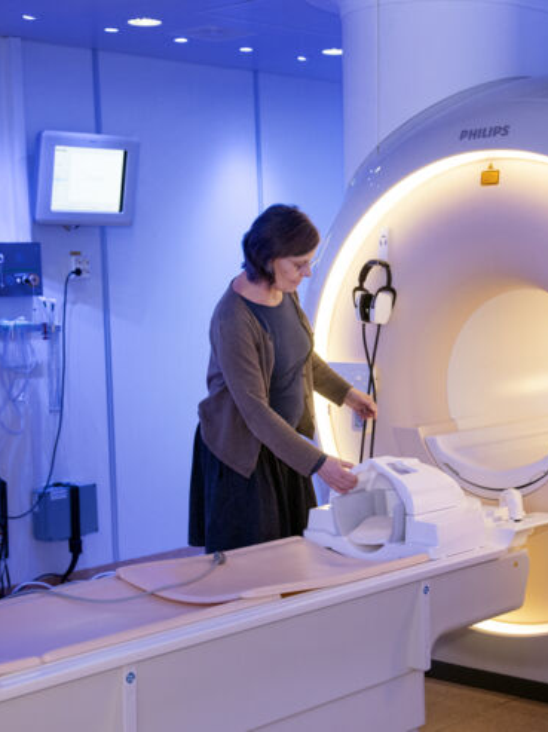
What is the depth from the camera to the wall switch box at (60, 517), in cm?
468.8
